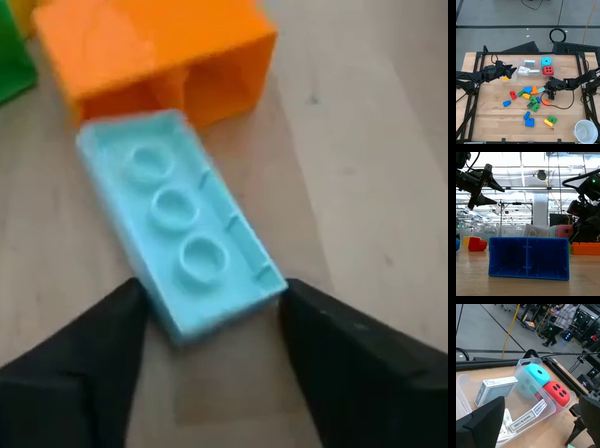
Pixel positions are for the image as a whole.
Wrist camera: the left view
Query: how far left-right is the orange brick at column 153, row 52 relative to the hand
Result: 1.5 cm left.
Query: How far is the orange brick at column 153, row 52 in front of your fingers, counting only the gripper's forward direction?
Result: 1.0 cm.
